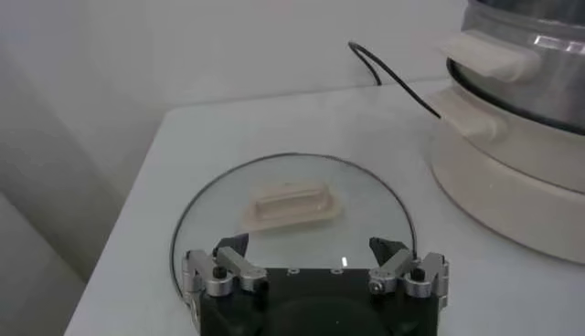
Pixel (293, 264) appears at a camera distance of thirty-two centimetres.
Pixel (80, 245) lies at a distance from pixel (406, 57) of about ninety-four centimetres.
From where the picture was taken, pixel (80, 245) is about eighty-one centimetres away.
The straight-line distance between pixel (293, 264) and pixel (568, 77) is twenty-nine centimetres.
When pixel (396, 226) and pixel (406, 57) are compared by camera distance, the farther is pixel (406, 57).
